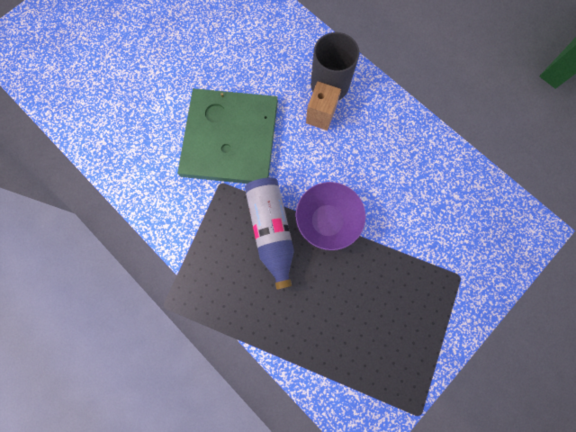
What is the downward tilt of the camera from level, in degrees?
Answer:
78
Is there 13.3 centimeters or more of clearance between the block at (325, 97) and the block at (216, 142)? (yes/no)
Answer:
no
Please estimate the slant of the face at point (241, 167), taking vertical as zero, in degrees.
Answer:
90
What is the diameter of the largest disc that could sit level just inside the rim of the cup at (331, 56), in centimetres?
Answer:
8.3
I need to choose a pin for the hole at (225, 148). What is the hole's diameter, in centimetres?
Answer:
2.1
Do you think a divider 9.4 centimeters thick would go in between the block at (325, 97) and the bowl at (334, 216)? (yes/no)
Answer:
yes
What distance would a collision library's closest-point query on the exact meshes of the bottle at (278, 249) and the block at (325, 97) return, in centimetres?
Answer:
15.7
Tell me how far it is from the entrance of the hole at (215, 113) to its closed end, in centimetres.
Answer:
0.7
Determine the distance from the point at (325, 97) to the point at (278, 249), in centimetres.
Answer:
32.3
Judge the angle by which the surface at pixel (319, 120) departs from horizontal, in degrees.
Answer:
90
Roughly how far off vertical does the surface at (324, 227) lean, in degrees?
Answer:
90
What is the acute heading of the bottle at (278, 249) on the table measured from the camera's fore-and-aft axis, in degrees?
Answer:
13
